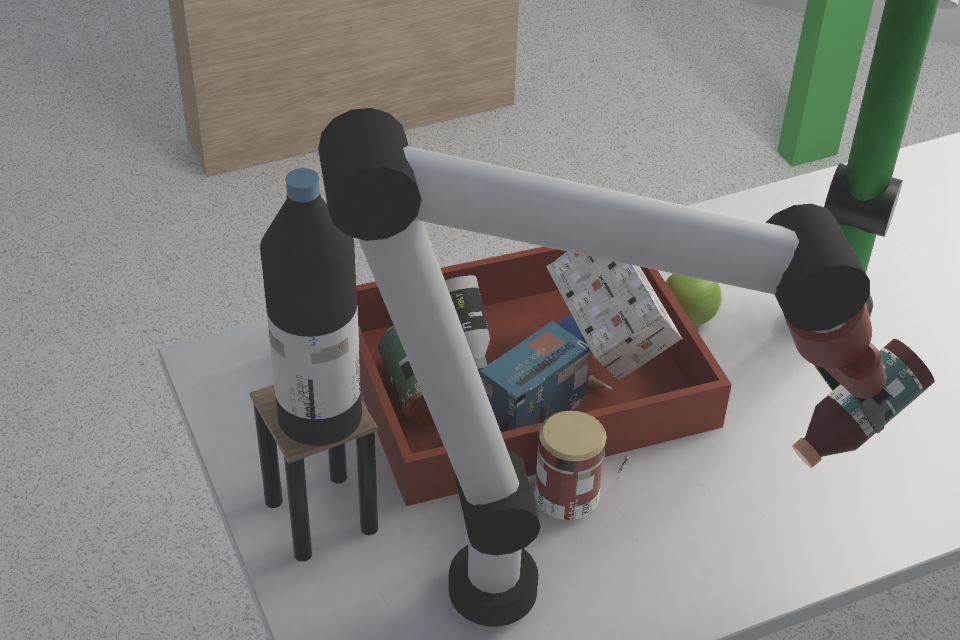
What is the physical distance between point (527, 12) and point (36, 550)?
6.787 ft

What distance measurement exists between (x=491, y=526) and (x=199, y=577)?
1.27 meters

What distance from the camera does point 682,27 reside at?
394.2cm

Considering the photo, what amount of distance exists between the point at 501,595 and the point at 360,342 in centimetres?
37.8

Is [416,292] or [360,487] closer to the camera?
[416,292]

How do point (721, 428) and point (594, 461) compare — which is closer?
point (594, 461)

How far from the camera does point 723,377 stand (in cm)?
172.2

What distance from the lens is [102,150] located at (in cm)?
348.1

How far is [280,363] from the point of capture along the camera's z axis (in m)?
1.43

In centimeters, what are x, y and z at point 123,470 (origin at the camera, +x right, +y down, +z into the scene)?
(-67.3, 28.4, 275.6)

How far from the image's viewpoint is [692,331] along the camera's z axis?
5.833 ft

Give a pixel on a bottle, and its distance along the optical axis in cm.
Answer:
(312, 317), 137.3 cm

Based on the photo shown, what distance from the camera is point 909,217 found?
206.9cm

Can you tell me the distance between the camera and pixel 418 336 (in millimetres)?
1262

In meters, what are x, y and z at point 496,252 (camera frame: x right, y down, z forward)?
(0.037, -0.150, 3.242)

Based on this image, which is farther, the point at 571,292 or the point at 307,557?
the point at 571,292

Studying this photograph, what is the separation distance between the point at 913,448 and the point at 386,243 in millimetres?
848

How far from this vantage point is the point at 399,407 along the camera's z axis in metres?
1.77
